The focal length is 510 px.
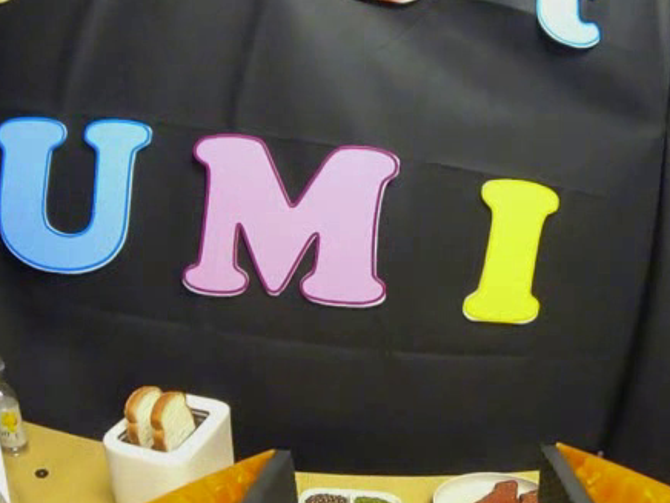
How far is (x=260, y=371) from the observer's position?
85.3cm

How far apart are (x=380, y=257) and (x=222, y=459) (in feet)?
1.519

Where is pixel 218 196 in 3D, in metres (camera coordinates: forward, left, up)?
(0.831, 0.202, 0.106)

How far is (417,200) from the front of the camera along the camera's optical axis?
0.854 metres

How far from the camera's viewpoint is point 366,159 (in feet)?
2.768

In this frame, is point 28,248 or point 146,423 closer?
point 146,423

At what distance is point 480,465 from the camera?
2.920ft

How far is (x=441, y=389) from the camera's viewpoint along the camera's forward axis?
2.871 ft

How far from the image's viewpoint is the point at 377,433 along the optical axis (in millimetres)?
870

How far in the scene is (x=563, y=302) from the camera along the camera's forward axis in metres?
0.888

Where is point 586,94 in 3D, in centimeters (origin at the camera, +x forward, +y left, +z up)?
(86.9, -50.6, 36.8)

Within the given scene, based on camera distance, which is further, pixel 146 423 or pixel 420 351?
pixel 420 351

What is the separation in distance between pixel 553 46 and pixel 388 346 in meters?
0.755

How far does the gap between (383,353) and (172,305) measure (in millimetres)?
386

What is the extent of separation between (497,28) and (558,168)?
342 millimetres

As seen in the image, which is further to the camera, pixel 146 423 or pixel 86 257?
pixel 86 257

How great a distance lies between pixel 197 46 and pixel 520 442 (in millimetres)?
1077

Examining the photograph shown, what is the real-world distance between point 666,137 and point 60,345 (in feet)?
4.489

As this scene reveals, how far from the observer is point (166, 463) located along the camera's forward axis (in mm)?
523

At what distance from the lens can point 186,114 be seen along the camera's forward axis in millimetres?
817

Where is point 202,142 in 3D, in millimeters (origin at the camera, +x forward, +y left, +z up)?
(820, 236, 211)
